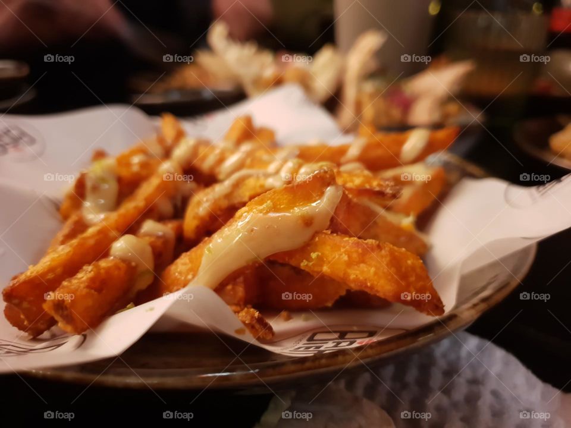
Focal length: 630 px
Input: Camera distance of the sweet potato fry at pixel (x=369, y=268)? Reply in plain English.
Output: The estimated depth of the sweet potato fry at pixel (x=369, y=268) from the camera is 21.2 cm.
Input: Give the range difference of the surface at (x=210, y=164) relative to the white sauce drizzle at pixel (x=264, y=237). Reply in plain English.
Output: The camera's distance to the surface at (x=210, y=164) is greater than its distance to the white sauce drizzle at pixel (x=264, y=237) by 7.2 cm.
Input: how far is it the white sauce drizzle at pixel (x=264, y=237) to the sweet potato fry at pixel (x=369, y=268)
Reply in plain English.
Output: Between the white sauce drizzle at pixel (x=264, y=237) and the sweet potato fry at pixel (x=369, y=268), the distance is 3.8 cm.
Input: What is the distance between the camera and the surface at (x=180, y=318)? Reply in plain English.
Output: Relative to the camera, the surface at (x=180, y=318) sits at a depth of 21.2 cm.
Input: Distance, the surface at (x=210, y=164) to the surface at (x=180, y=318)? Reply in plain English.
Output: The 3D distance between the surface at (x=210, y=164) and the surface at (x=180, y=318) comes to 9.9 cm.
